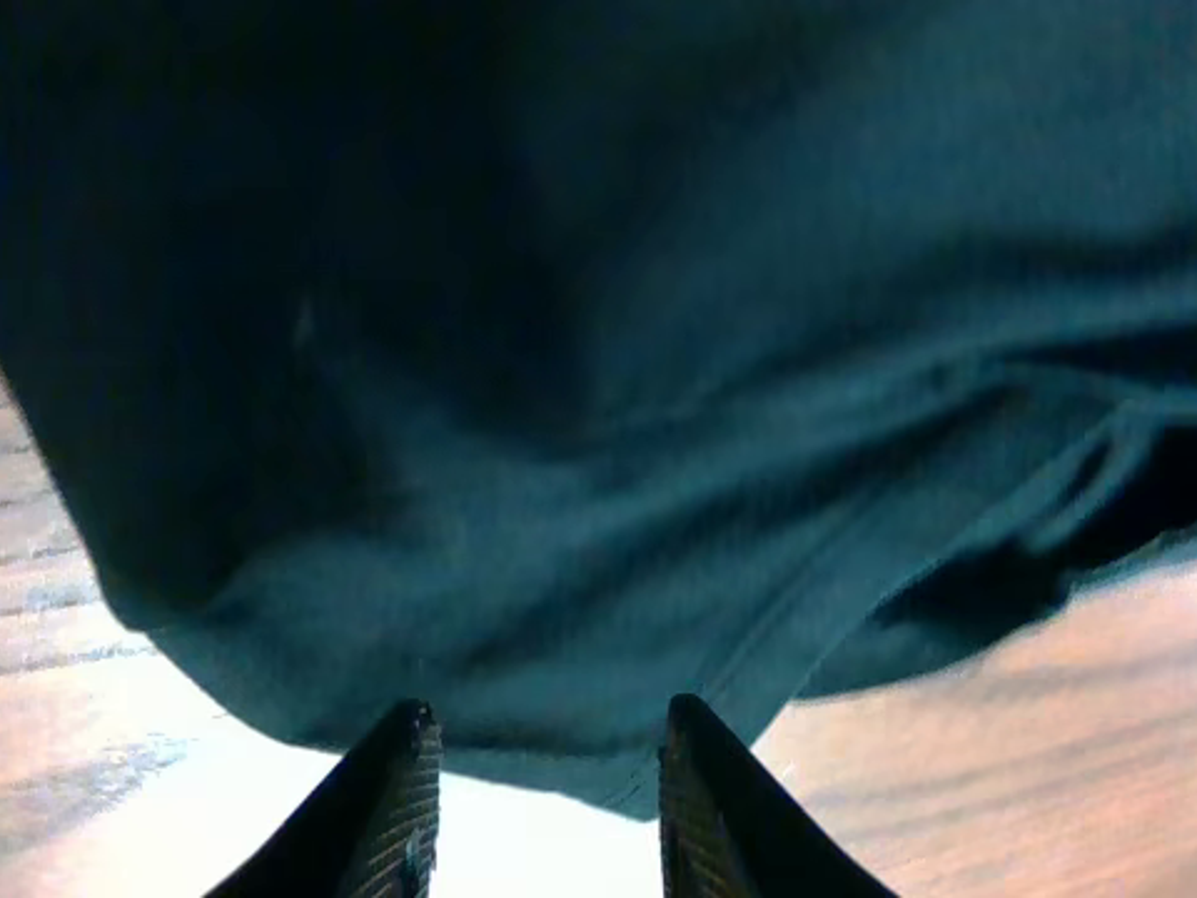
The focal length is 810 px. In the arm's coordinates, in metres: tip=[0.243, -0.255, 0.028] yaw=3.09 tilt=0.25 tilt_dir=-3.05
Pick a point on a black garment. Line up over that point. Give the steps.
Black garment: at (617, 350)
Going straight down, the gripper lands at: (477, 589)
Error right in the image ≈ 0.020 m
Error up in the image ≈ 0.036 m
Image right, in the arm's axes = (cos(yaw), sin(yaw)) = (cos(3.09), sin(3.09)) = (-0.999, 0.052)
Image up, in the arm's axes = (-sin(yaw), cos(yaw)) = (-0.052, -0.999)
Move = error right × image right + error up × image up = 0.020 × (-0.999, 0.052) + 0.036 × (-0.052, -0.999) = (-0.022, -0.035) m
New position = tip + move = (0.243, -0.255) + (-0.022, -0.035) = (0.221, -0.290) m
Distance to move = √((-0.022)² + (-0.035)²) = 0.041 m
Lined up before the move (within 0.02 m)? 0.041 ≥ 0.02, so no
